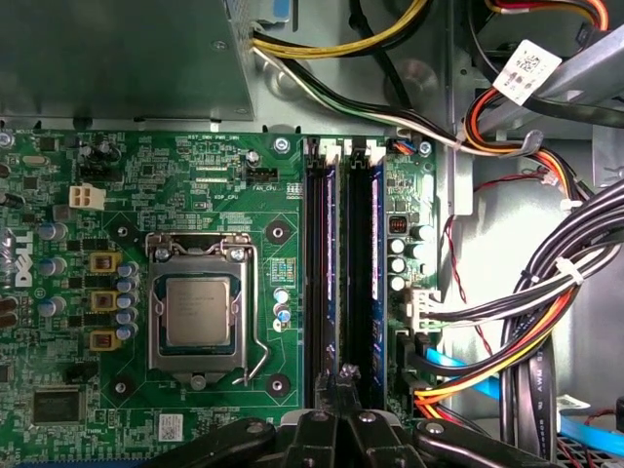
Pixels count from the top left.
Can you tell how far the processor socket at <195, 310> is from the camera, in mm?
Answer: The processor socket at <195, 310> sits about 182 millimetres away.
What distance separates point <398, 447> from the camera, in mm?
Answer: I'd say 91 millimetres.
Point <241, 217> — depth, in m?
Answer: 0.191 metres, roughly.
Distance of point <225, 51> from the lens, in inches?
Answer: About 5.1 inches.
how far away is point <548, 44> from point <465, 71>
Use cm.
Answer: About 4.2 centimetres apart.
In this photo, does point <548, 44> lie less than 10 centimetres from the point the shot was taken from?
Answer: No.
